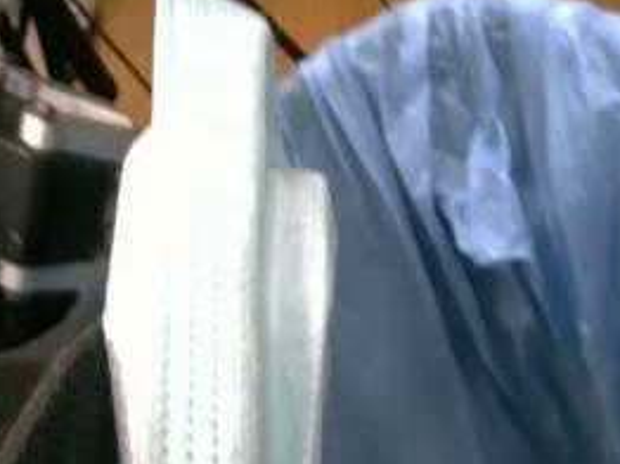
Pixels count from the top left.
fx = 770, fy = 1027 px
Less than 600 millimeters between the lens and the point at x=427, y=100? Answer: yes
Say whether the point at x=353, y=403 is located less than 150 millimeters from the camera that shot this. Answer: no
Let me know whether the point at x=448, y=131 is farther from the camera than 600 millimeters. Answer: no
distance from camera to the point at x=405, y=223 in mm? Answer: 295 millimeters
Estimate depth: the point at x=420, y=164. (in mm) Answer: 285 millimeters
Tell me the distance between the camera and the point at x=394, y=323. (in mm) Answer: 307 millimeters
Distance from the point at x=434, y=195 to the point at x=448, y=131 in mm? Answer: 19 millimeters
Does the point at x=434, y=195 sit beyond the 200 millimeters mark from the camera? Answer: yes
